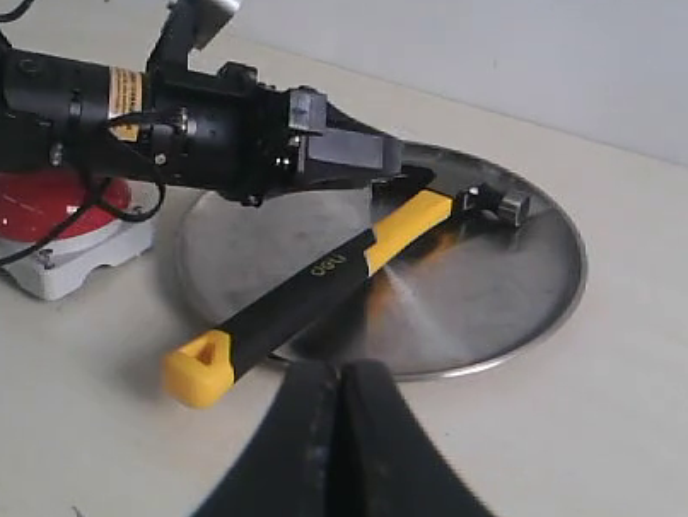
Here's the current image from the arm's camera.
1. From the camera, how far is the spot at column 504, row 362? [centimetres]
The camera is 48 centimetres from the spot at column 504, row 362.
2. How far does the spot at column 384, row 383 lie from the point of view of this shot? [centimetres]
11 centimetres from the camera.
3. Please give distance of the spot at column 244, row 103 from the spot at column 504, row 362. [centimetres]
Just about 20 centimetres.
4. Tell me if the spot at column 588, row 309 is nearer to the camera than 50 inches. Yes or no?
yes
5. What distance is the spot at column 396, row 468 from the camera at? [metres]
Depth: 0.09 metres.
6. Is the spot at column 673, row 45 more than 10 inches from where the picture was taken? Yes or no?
yes
